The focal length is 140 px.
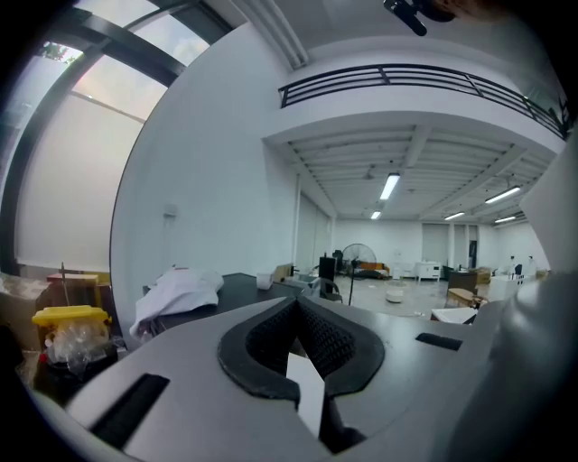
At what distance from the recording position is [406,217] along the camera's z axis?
481.0cm

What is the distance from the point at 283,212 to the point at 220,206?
1.12m

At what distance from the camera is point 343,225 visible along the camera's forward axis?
579.9 centimetres

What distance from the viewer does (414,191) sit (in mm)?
2900

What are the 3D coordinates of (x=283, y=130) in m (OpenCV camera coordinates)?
(-0.124, -1.201, 1.438)

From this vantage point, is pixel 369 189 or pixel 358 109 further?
pixel 369 189

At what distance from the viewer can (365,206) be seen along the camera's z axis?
4.80 meters

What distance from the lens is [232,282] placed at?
681 mm

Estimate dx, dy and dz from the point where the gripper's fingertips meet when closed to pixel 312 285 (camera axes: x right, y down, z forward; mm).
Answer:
(258, 745, 1751)

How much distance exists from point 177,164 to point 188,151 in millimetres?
147

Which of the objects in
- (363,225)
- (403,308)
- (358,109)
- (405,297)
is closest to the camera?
(358,109)

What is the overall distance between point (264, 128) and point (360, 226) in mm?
5310

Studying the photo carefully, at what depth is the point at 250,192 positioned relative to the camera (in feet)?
4.88

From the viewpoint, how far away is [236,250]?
1.33 m

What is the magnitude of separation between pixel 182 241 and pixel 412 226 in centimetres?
711.6

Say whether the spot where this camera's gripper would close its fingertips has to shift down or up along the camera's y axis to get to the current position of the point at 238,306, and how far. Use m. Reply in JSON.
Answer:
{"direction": "down", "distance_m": 0.222}

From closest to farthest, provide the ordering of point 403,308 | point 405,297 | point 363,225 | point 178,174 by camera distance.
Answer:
point 178,174
point 403,308
point 405,297
point 363,225

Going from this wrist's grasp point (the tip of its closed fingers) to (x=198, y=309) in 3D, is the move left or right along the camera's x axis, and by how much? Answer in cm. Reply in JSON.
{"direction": "left", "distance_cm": 31.2}

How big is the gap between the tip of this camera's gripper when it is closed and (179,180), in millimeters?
1163

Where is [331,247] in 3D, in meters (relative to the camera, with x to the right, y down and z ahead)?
(1.650, 0.772, 5.719)

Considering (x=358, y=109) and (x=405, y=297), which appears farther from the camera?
(x=405, y=297)

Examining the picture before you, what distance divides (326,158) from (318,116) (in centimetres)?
111.4

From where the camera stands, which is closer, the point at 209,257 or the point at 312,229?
the point at 209,257

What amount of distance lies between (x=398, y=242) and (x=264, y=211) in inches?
231.33

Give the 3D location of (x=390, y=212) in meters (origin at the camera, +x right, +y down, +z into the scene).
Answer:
(3.936, -0.700, 4.859)

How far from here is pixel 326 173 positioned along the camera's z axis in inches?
112.63

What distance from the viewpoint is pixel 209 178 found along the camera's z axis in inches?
40.42
